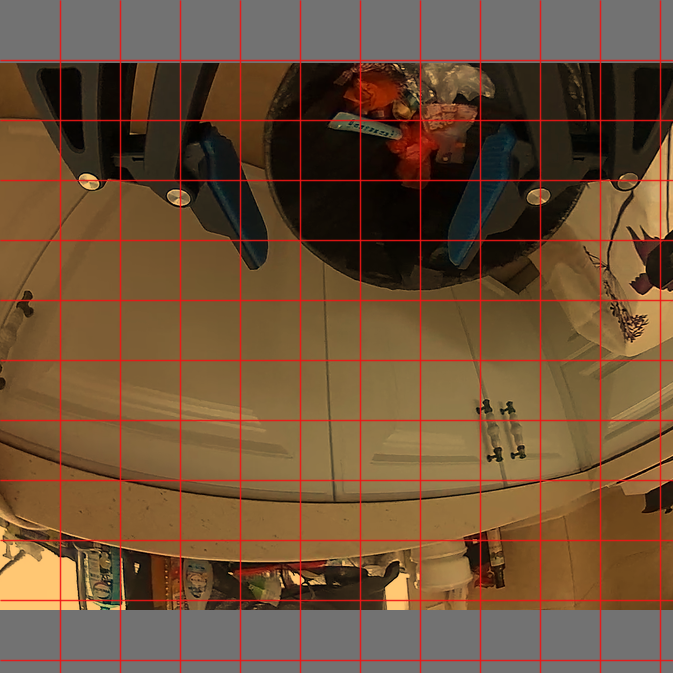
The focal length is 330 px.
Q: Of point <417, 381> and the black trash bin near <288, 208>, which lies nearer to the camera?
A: The black trash bin near <288, 208>.
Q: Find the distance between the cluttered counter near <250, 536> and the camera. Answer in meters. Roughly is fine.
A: 0.25 meters.
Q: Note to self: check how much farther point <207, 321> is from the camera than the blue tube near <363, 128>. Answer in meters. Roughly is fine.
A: 0.10 meters.
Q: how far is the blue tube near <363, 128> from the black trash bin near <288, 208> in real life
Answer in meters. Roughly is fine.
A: 0.13 meters.
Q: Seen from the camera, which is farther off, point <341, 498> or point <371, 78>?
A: Point <341, 498>.
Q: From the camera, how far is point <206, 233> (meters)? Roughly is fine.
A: 0.46 meters.
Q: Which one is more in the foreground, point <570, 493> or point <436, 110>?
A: Point <436, 110>.
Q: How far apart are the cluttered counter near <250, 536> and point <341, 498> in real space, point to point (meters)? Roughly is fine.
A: 0.12 meters.
